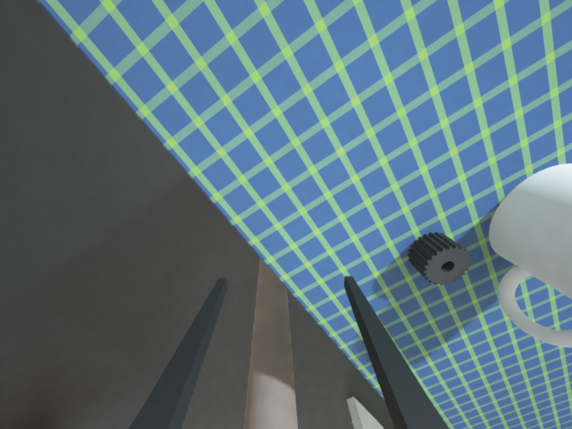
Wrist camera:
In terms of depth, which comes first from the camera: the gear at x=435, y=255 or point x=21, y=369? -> gear at x=435, y=255
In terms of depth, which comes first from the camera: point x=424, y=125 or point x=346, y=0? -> point x=346, y=0
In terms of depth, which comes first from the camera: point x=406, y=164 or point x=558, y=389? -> point x=406, y=164
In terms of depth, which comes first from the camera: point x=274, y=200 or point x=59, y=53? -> point x=274, y=200
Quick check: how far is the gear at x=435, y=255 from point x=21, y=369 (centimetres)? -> 189.8
